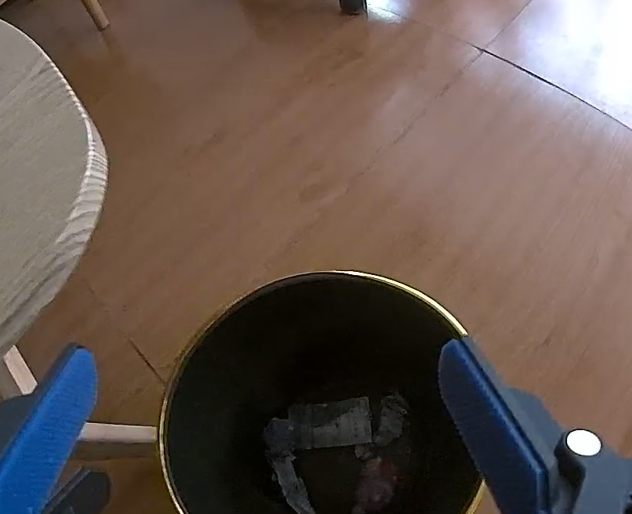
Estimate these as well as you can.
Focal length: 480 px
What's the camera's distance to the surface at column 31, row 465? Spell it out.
Three inches.
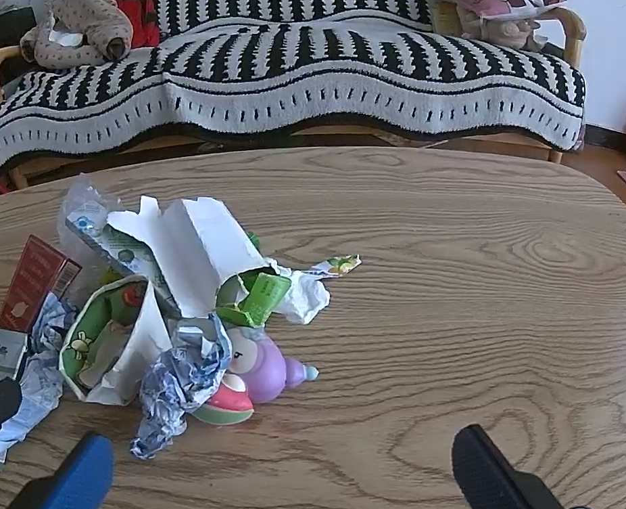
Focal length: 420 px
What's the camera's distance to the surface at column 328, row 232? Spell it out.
Fifteen inches.
